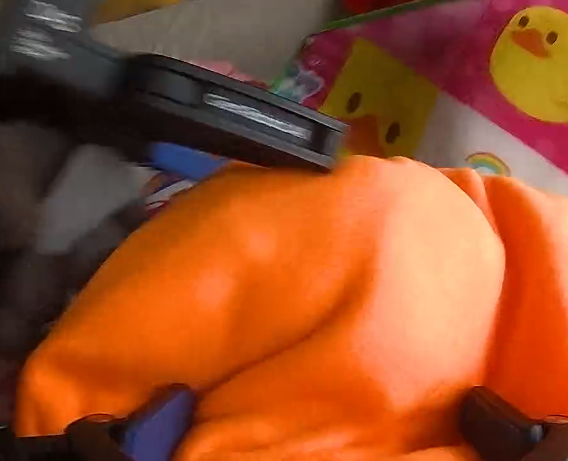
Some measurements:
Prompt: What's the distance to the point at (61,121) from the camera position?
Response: 16.4 cm

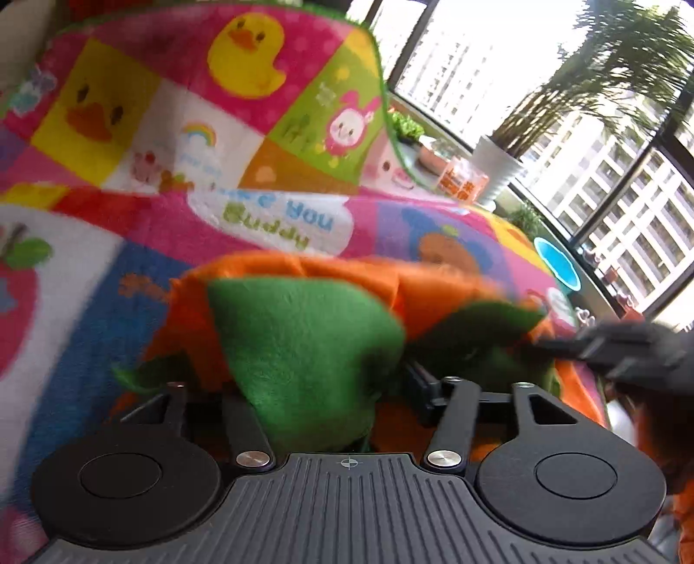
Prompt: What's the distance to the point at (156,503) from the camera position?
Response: 4.2 cm

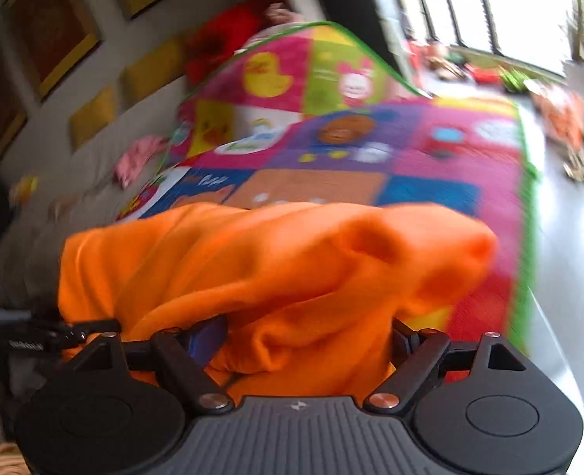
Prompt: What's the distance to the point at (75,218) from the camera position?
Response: 112.6 cm

